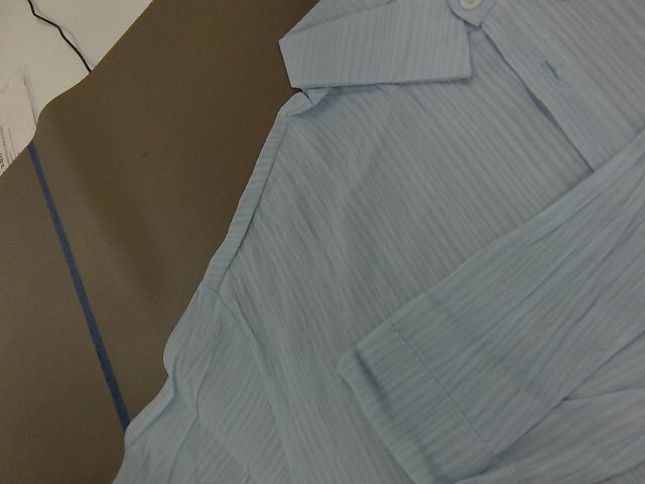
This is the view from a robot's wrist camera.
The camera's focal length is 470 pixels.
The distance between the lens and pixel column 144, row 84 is 40.0 cm.
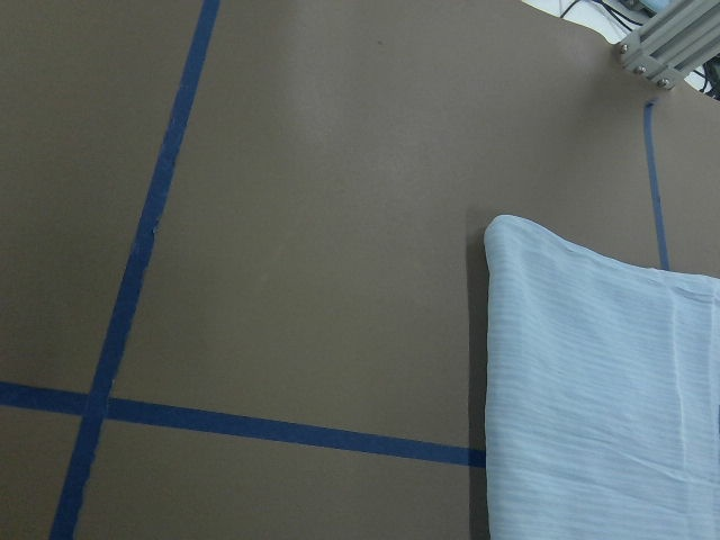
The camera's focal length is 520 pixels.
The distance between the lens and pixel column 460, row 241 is 36.1 cm.
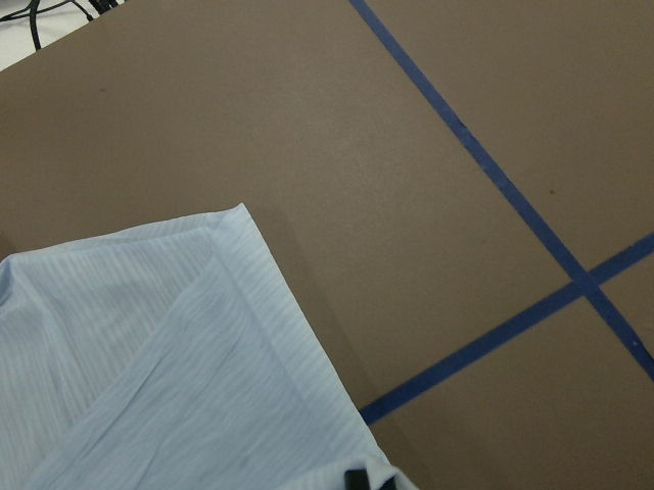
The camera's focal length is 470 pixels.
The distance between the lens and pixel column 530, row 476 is 24.8 cm.
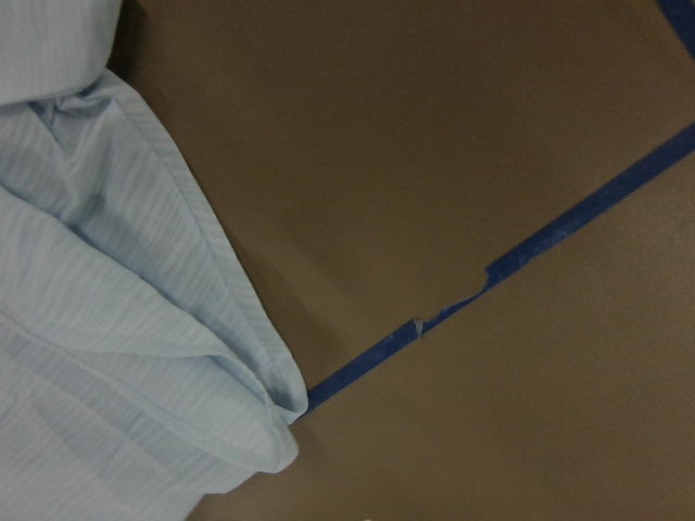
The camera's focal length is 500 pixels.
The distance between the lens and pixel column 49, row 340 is 27.4 cm.
